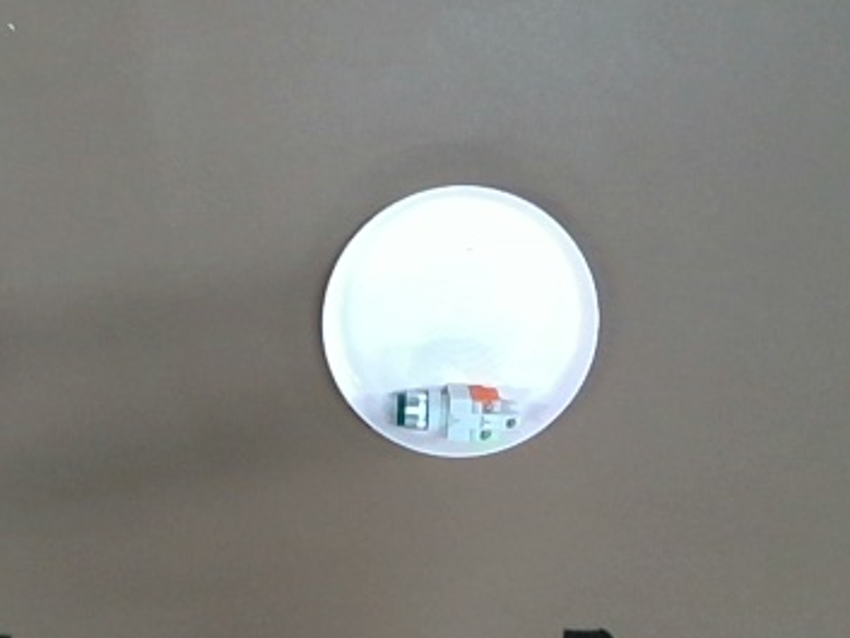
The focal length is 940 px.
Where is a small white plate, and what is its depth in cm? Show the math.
Location: (465, 285)
Opposite edges: (363, 418), (557, 224)
Size in pixels = sqrt((557 - 363)^2 + (418 - 224)^2) = 274 px
Real size ≈ 18.5 cm
Depth = focal length * real size / size in pixels = 940 * 18.5 / 274 = 63.5 cm
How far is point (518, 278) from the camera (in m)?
0.633
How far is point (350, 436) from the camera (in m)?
0.658
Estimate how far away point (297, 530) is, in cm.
67.1
